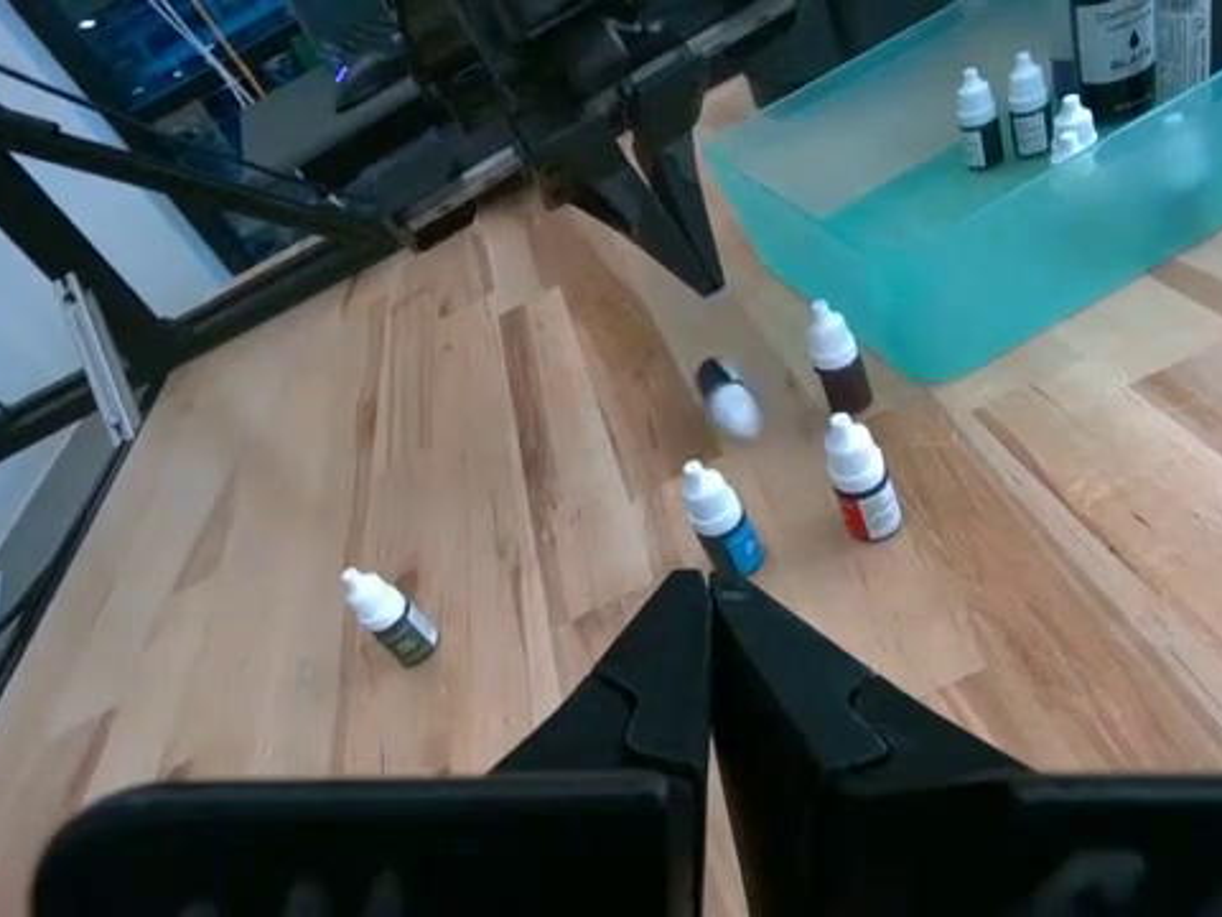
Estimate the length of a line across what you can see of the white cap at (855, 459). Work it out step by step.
True size ≈ 2.2 cm
Edges: (855, 424), (855, 492)
Apparent size = 492 − 424 = 68 px
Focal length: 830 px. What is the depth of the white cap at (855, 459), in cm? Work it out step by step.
Depth = focal length × true size ÷ apparent size = 830 × 2.2 ÷ 68 = 26.9 cm
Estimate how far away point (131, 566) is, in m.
0.492
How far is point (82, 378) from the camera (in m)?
0.735
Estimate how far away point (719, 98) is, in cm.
66.8
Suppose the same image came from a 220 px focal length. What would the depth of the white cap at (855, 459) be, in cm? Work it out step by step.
Depth = focal length × true size ÷ apparent size = 220 × 2.2 ÷ 68 = 7.1 cm
